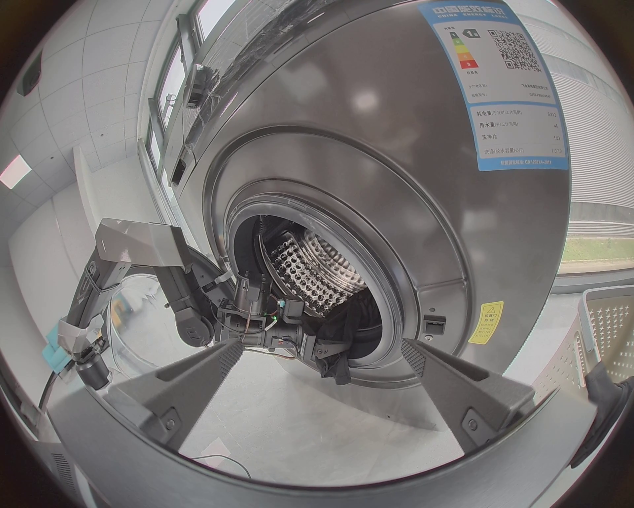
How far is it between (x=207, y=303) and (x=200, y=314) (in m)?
0.026

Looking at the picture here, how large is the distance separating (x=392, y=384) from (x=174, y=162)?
0.560 meters

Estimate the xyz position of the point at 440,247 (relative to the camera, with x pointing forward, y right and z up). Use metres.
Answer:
(0.106, 0.087, 0.005)

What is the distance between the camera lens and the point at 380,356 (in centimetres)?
20.9

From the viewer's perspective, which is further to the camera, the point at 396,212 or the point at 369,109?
the point at 396,212

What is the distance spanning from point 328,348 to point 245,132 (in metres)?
0.313

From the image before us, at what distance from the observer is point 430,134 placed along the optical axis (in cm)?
7.3

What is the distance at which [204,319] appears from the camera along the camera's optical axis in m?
0.216

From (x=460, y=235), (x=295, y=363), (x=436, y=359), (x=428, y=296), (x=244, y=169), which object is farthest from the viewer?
(x=295, y=363)

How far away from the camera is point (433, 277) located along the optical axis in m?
0.121

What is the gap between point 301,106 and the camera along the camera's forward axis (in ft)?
0.334

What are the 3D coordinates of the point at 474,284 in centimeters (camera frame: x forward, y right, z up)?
(9.8, 11.6, -2.2)

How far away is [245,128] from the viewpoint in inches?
5.38

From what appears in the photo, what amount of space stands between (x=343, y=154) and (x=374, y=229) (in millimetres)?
63

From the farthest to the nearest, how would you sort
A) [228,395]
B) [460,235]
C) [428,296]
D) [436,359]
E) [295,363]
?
[228,395] → [295,363] → [428,296] → [460,235] → [436,359]

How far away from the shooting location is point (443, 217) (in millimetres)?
94

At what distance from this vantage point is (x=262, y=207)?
18.7 cm

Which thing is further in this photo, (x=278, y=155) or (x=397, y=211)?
(x=278, y=155)

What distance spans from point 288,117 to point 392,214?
0.110m

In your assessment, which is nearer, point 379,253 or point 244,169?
point 379,253

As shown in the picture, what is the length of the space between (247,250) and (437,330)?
33.1 cm

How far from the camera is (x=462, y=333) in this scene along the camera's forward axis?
0.121 meters

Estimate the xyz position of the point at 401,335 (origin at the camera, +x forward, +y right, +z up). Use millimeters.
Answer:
(172, 95, -93)
